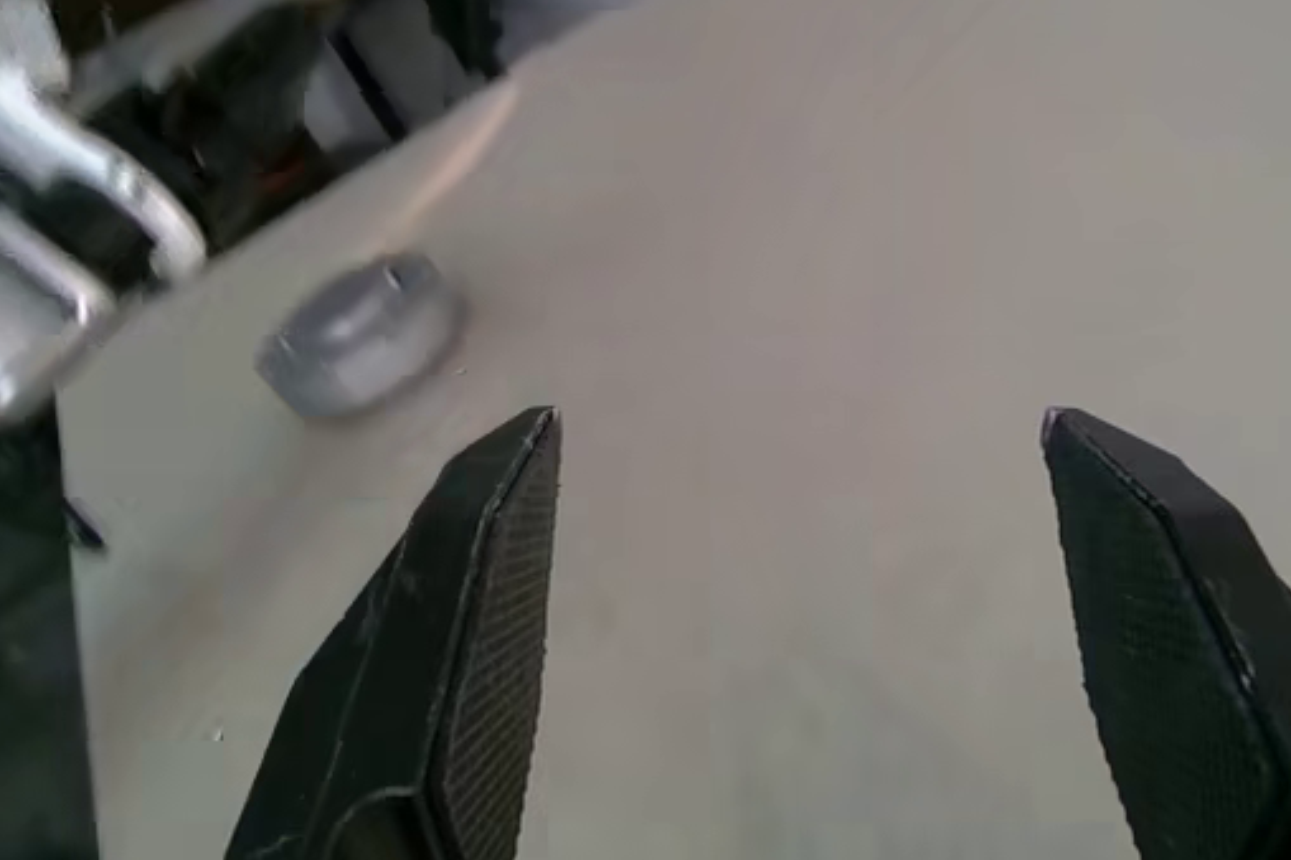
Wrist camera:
From end to end, how long is the motor housing near column 358, row 338?
Answer: 92 mm
Tell me the width of the motor housing near column 358, row 338 in the real world.
Answer: 62 mm
What is the distance between the camera and the motor housing near column 358, row 338?
Answer: 456 mm
